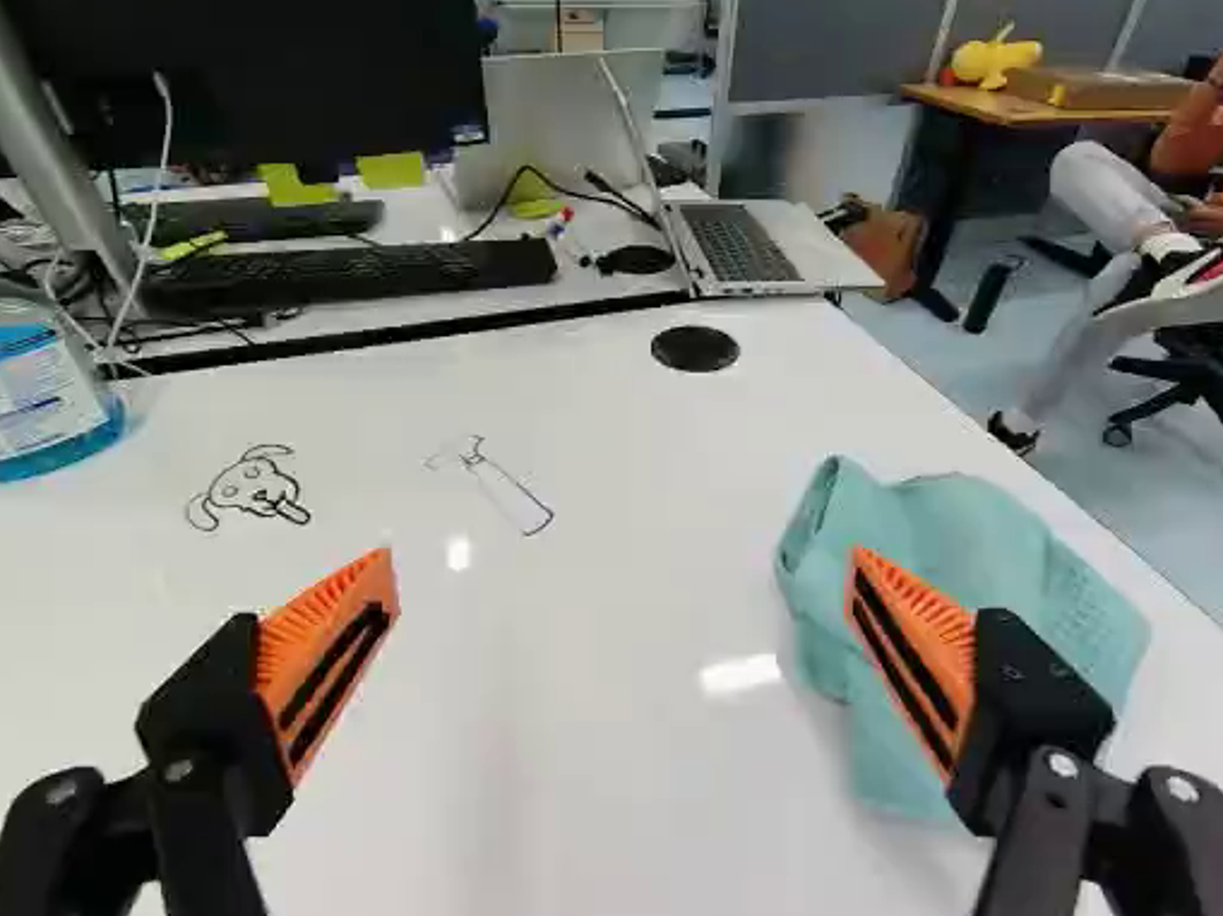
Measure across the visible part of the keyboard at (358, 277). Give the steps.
True size ~ 44.1 cm
Endpoints: (144, 287), (555, 268)
Size in the image = sqrt((555 - 144)**2 + (287 - 268)**2) = 411 px
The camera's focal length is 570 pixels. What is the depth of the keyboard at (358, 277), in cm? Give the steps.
Distance = focal length * true size / size in the image = 570 * 44.1 / 411 = 61.2 cm
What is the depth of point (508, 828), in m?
0.258
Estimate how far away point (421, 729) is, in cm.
29.1
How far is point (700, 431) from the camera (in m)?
0.490
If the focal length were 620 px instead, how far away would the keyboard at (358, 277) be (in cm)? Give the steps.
Distance = focal length * true size / size in the image = 620 * 44.1 / 411 = 66.5 cm
